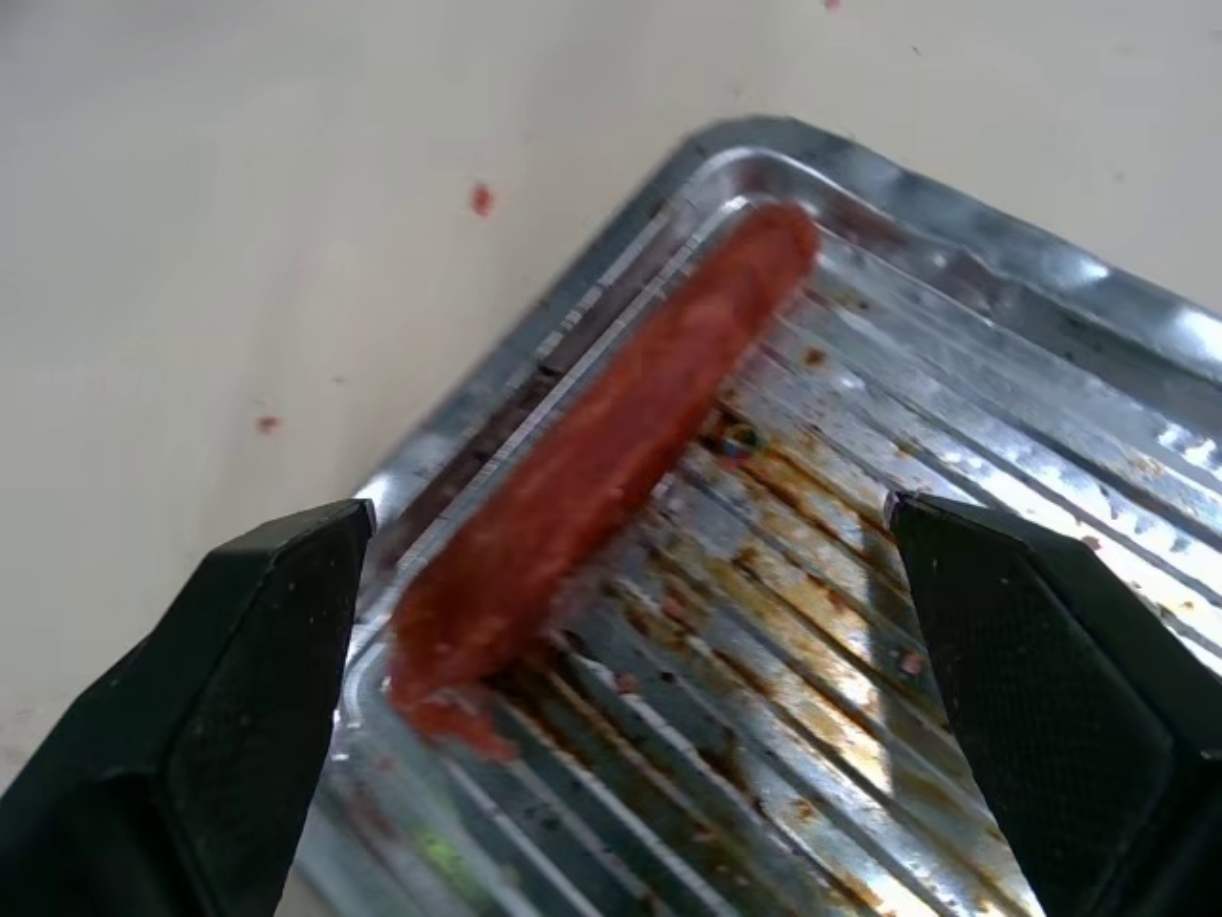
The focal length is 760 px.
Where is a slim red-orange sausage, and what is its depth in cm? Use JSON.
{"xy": [602, 461], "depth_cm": 11.9}
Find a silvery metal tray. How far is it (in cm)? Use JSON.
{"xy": [993, 383], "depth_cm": 12.3}
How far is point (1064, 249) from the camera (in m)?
0.124
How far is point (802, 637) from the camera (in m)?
0.116
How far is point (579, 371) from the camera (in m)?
0.134
